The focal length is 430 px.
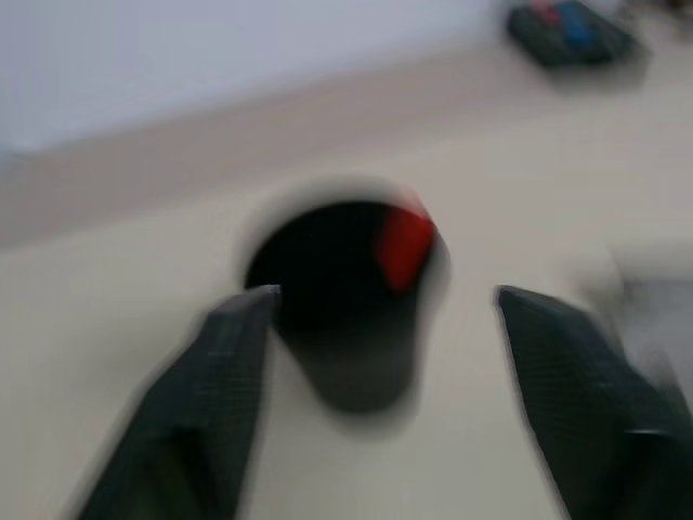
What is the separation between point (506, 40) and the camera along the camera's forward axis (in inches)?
21.79

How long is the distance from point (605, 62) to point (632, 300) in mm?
311

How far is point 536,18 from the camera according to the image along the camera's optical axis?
50.6 cm

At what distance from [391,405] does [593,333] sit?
0.554 feet

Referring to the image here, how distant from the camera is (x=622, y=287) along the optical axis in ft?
0.880

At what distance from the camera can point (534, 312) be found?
0.084 meters

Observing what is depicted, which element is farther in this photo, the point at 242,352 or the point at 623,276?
the point at 623,276

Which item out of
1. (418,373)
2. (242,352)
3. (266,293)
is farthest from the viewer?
(418,373)

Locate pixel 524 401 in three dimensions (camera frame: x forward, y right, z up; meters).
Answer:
(0.089, 0.037, -0.029)

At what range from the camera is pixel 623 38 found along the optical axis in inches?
17.33

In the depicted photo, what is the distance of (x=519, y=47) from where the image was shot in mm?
530

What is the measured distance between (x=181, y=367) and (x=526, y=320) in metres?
0.067

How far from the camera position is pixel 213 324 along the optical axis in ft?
0.257

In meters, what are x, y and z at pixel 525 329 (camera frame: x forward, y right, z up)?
(0.088, 0.037, -0.014)

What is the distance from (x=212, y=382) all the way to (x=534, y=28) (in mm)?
579

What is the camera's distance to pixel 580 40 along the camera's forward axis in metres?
0.454
